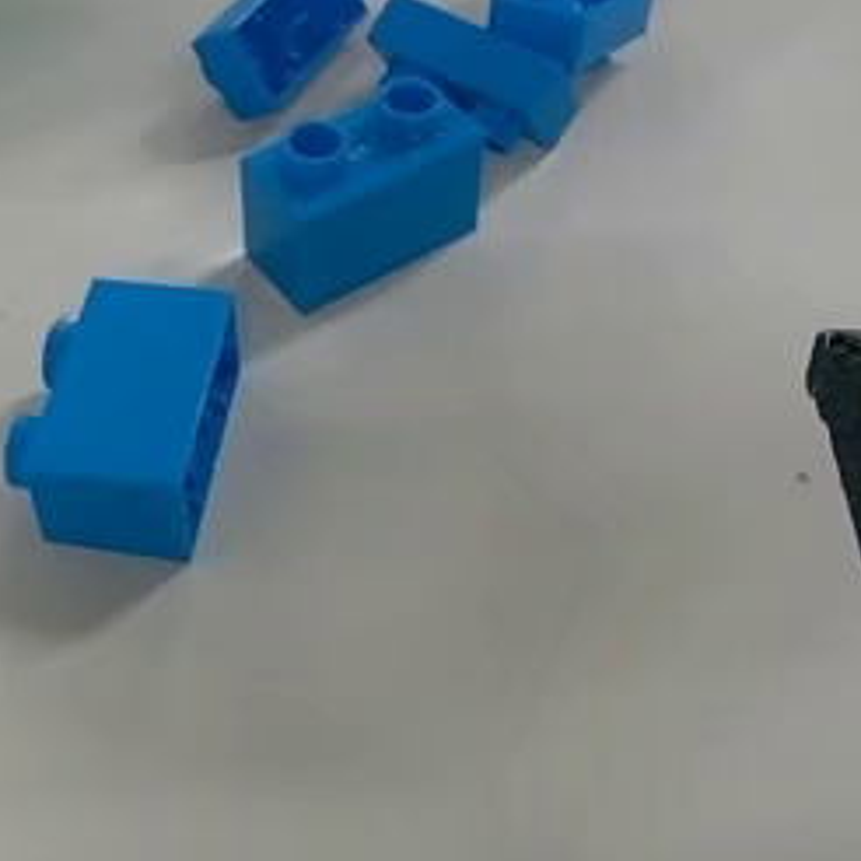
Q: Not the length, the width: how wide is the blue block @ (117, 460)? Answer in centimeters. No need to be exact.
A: approx. 2 centimeters
